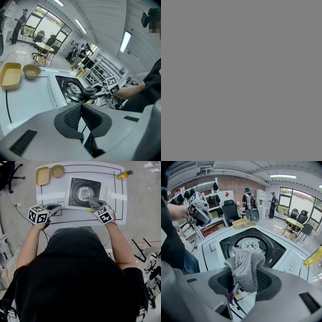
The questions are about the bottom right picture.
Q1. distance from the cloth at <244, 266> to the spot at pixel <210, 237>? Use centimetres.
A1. 46.6 cm

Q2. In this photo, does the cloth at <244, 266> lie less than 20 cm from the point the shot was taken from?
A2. yes

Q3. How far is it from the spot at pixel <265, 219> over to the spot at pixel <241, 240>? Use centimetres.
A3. 355.4 cm

